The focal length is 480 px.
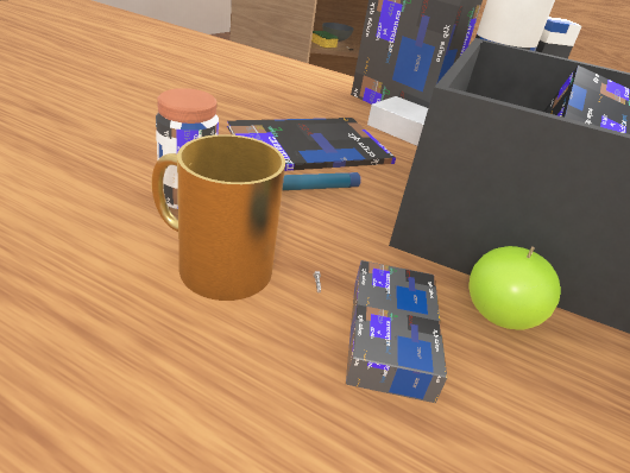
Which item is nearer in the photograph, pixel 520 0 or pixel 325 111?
pixel 520 0

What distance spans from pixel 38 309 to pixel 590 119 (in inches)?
20.63

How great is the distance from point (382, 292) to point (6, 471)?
0.27 metres

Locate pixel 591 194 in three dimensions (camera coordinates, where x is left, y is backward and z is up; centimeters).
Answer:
(-22.8, -39.9, 3.5)

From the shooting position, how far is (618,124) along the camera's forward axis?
48.1cm

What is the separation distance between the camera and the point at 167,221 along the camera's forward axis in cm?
43.0

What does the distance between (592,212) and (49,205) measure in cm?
50.4

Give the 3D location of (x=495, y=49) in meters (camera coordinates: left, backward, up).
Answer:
(-0.225, -0.597, 0.234)

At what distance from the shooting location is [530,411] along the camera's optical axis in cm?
35.8

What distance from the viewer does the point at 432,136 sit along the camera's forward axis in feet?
1.40

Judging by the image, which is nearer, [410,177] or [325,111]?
[410,177]

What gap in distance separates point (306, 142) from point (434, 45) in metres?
0.26

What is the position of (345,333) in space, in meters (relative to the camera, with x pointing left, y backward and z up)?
(-0.025, -0.394, -0.079)

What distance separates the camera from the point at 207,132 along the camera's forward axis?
1.489ft

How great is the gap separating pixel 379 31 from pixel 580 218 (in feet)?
1.68

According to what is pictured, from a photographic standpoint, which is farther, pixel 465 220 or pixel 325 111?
pixel 325 111

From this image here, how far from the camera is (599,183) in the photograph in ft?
1.29

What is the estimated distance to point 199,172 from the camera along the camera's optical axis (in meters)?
0.41

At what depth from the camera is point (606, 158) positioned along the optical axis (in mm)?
381

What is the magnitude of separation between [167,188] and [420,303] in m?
0.27

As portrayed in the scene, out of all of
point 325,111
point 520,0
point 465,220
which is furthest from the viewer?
point 325,111

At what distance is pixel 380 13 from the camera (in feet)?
2.55

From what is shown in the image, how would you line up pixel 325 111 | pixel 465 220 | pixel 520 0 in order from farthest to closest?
pixel 325 111, pixel 520 0, pixel 465 220
